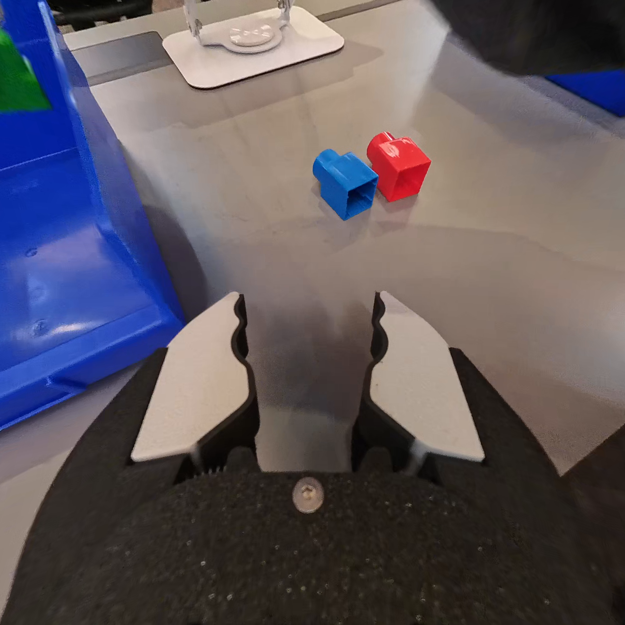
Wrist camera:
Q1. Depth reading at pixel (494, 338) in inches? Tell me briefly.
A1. Looks like 7 in.

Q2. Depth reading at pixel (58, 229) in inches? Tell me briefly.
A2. Looks like 9 in.

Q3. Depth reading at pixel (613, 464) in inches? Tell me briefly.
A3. Looks like 6 in.

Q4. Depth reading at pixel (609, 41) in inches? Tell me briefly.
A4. Looks like 4 in.

